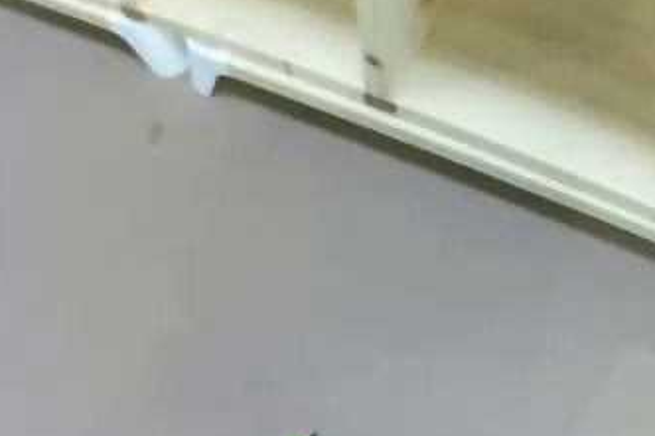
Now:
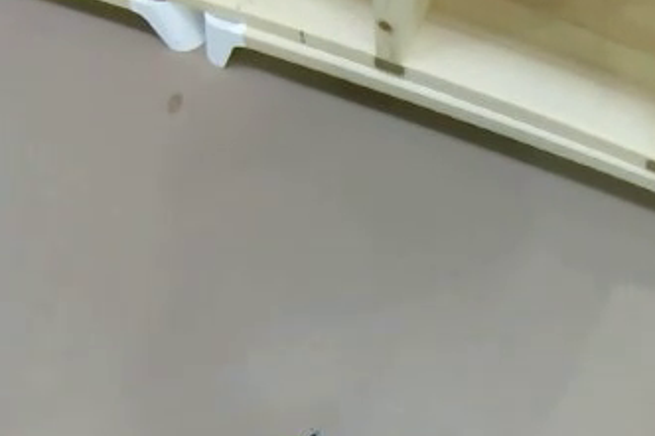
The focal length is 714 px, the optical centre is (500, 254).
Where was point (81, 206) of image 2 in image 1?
[54, 241]
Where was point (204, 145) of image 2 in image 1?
[183, 180]
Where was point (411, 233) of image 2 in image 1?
[400, 285]
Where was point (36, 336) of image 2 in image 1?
[5, 377]
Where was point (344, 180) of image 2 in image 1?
[330, 224]
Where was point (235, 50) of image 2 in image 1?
[220, 79]
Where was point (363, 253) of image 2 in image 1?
[348, 305]
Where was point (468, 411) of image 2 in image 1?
out of view
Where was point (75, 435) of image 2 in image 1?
out of view
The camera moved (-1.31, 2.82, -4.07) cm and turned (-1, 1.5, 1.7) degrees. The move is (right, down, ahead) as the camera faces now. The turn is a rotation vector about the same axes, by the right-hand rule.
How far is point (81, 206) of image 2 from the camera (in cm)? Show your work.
Match in image 1: (54, 241)
Lens distortion: too large to triangulate
Depth by eye ≈ 45.7 cm
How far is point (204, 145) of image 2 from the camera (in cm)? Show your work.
Match in image 1: (183, 180)
Lens distortion: too large to triangulate
Depth by eye ≈ 48.3 cm
